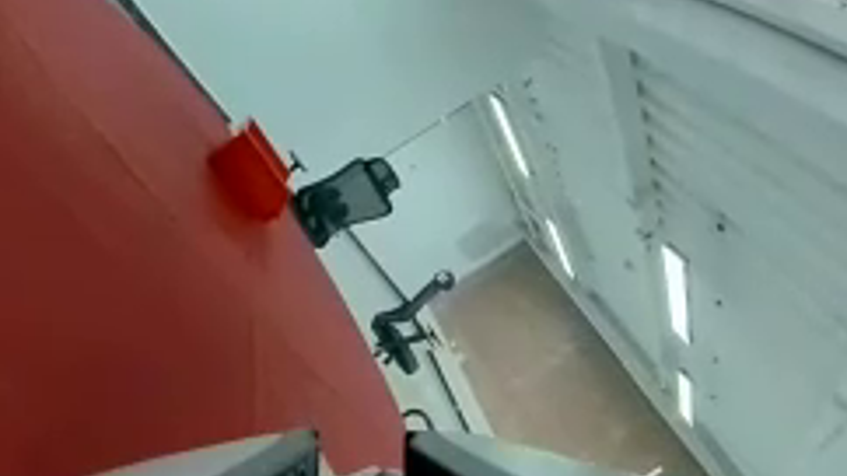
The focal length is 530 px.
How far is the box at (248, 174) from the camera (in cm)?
78.9
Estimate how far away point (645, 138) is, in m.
3.534
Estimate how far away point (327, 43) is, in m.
3.894
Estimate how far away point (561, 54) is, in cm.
410.5
